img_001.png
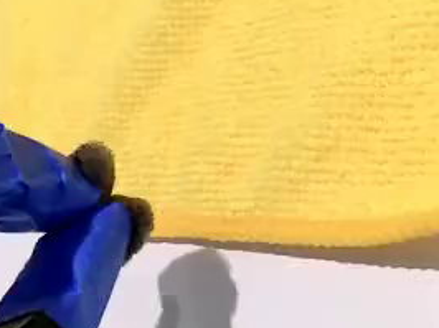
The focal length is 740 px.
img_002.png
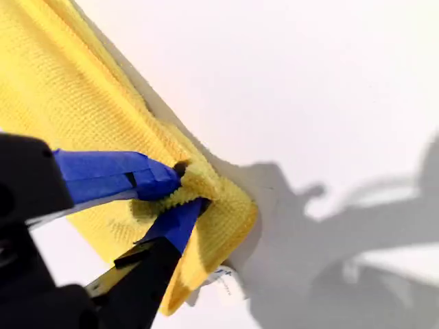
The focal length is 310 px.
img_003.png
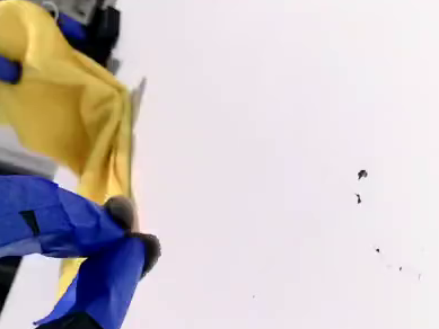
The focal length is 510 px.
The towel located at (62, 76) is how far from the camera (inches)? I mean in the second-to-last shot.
Seen from the camera, the towel located at (62, 76) lies at a depth of 6.0 in.
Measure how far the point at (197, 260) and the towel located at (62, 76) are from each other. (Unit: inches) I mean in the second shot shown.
The Euclidean distance from the point at (197, 260) to the towel located at (62, 76) measures 4.3 in.
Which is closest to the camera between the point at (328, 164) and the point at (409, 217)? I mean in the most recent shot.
The point at (328, 164) and the point at (409, 217) differ in depth, and the closer of them is the point at (409, 217).
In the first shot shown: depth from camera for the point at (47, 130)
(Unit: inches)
The camera sees the point at (47, 130) at a depth of 8.1 in.
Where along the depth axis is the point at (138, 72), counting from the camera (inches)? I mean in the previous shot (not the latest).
The point at (138, 72) lies at roughly 6.3 in from the camera.
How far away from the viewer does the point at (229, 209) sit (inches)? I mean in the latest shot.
Along the camera's viewing axis, the point at (229, 209) is 9.5 in out.
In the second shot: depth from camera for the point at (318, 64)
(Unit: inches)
The z-distance from the camera to the point at (318, 64) is 4.8 in.
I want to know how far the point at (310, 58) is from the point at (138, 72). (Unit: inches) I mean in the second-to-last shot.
Taking depth into account, the point at (310, 58) and the point at (138, 72) are 3.4 in apart.
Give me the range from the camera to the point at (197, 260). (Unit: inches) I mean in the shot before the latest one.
Along the camera's viewing axis, the point at (197, 260) is 5.6 in out.
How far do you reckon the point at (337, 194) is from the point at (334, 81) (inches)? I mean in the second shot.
A straight line from the point at (337, 194) to the point at (334, 81) would be 1.8 in long.
